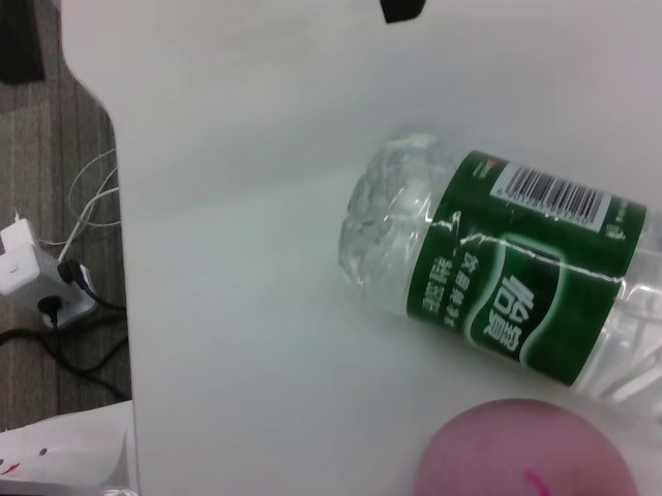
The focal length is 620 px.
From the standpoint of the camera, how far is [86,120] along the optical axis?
1167 mm

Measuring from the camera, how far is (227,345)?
24.8 centimetres

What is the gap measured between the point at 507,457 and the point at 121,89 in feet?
0.78

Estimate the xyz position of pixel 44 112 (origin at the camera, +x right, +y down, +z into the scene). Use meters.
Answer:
(-0.552, -0.260, 1.194)

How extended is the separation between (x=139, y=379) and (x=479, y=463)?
0.13m

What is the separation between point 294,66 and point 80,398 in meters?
0.85

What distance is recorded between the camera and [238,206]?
270 mm

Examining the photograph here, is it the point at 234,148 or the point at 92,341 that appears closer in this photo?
the point at 234,148

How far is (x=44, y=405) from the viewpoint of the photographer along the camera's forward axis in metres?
0.99

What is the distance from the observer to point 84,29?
32.2cm

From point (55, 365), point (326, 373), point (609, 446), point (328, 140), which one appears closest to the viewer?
point (609, 446)

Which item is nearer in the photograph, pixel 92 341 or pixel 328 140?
pixel 328 140

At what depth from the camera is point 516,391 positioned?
21.9 cm

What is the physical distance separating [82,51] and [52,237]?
2.828 ft

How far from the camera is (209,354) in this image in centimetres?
24.8

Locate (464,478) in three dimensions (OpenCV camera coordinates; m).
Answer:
(0.042, 0.076, 0.210)

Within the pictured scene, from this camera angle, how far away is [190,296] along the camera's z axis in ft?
0.85

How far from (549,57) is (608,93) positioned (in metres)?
0.03

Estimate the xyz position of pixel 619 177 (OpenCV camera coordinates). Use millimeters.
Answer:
(107, -28, 240)

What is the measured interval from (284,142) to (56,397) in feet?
2.85

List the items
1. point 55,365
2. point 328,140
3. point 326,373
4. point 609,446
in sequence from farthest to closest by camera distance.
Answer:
point 55,365, point 328,140, point 326,373, point 609,446

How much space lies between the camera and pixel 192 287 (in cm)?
25.9
